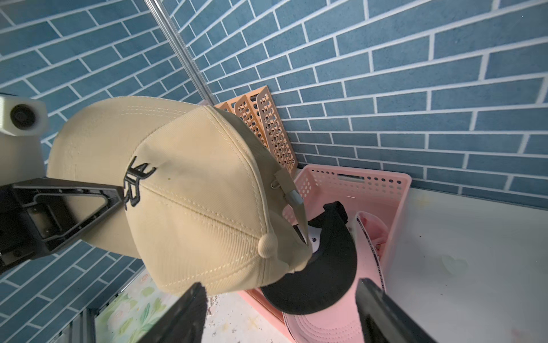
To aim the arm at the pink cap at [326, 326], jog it seven centimetres right and twenty centimetres down.
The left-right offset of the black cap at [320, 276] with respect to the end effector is seven centimetres right.
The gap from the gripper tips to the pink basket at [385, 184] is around forty-two centimetres.
